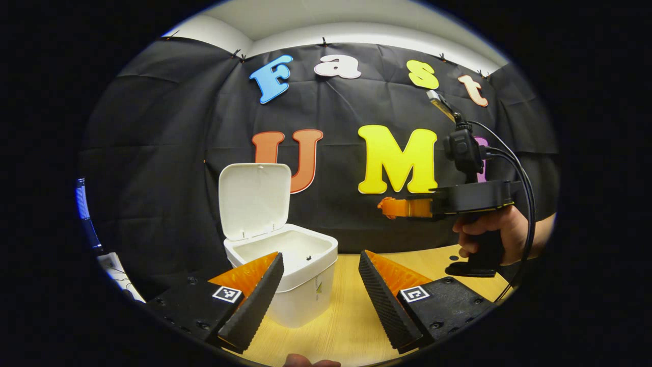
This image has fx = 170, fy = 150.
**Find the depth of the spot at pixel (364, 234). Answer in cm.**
63.6 cm

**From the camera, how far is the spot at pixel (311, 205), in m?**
0.637 m

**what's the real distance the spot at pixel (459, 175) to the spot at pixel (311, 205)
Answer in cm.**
66.0 cm

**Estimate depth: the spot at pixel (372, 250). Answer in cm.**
66.1 cm

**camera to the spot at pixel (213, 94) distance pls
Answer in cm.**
56.8 cm

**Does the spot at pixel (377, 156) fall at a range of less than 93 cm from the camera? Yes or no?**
yes

